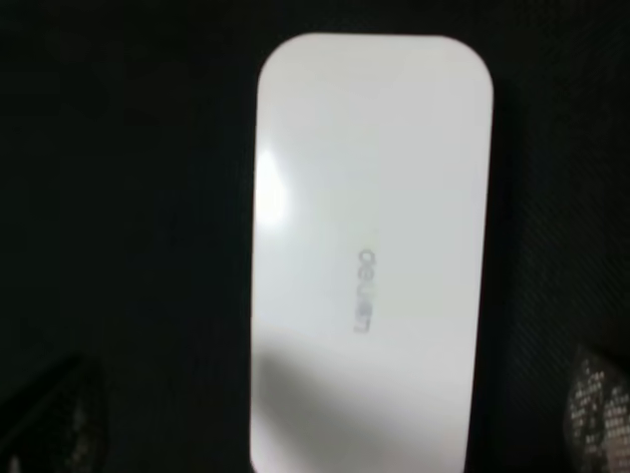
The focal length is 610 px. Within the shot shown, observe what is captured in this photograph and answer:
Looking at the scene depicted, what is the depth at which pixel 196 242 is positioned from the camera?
198 mm

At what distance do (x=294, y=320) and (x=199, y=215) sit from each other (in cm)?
5.1

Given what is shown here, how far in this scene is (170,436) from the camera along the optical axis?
20.3cm

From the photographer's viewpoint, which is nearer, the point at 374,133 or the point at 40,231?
the point at 374,133

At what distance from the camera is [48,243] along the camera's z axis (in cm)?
19.9

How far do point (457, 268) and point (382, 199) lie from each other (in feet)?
0.091

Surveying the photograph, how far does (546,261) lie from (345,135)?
7.5 centimetres

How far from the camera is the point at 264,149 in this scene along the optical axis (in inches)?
6.62

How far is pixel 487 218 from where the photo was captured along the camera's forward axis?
188 millimetres

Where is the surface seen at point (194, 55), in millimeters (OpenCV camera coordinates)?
(-37, -56, 190)

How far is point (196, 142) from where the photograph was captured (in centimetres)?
19.4

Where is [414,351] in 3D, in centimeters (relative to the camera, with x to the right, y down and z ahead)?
(2.7, 3.2, 16.8)

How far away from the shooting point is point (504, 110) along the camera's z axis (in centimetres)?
18.5

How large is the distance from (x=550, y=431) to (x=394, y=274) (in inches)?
3.01

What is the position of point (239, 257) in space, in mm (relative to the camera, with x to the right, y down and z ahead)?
(-25, 7, 198)

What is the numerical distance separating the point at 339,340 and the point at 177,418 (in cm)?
6.9

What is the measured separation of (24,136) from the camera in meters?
0.195

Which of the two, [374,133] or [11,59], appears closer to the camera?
[374,133]

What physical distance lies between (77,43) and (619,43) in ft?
0.538

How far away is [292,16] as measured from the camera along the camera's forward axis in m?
0.188
